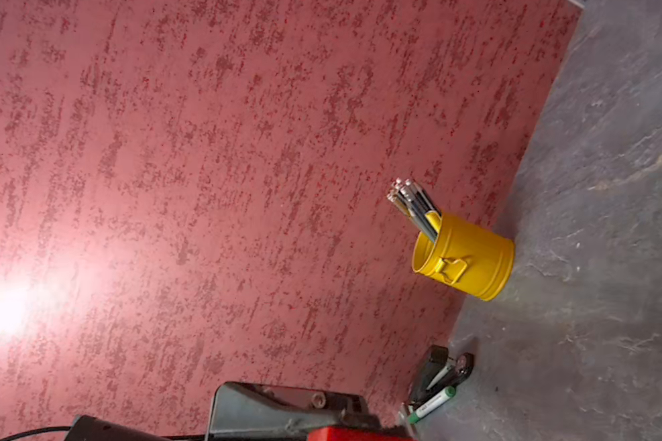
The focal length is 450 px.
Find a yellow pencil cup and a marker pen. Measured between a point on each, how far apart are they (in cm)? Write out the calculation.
Yellow pencil cup: at (465, 257), depth: about 60.3 cm
Marker pen: at (433, 402), depth: about 68.8 cm
Offset across the image: about 20.4 cm
Depth offset = 68.8 - 60.3 = 8.5 cm
Straight-line distance = sqrt(offset across the image^2 + depth offset^2) = sqrt(20.4^2 + 8.5^2) = 22.1 cm
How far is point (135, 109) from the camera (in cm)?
67.9
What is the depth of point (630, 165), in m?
0.458
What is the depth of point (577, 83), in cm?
61.7
